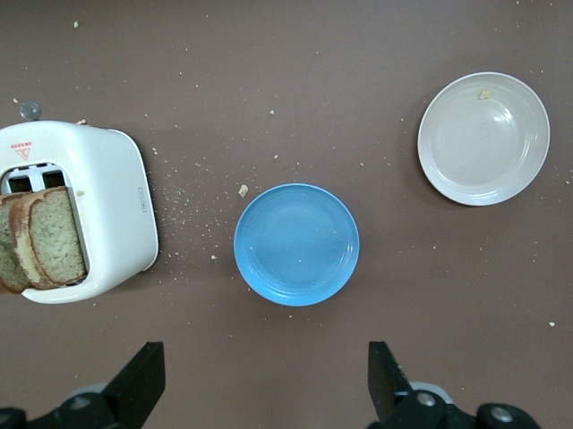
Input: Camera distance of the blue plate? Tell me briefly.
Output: Somewhere near 567mm.
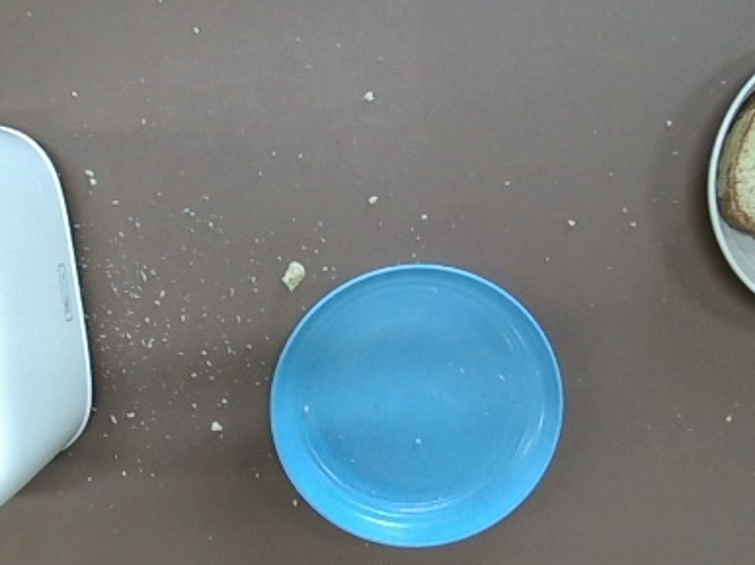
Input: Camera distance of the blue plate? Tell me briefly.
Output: Somewhere near 532mm.
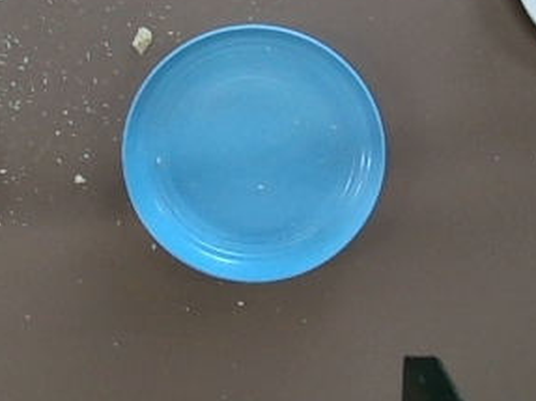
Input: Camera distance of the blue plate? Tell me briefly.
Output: Somewhere near 563mm.
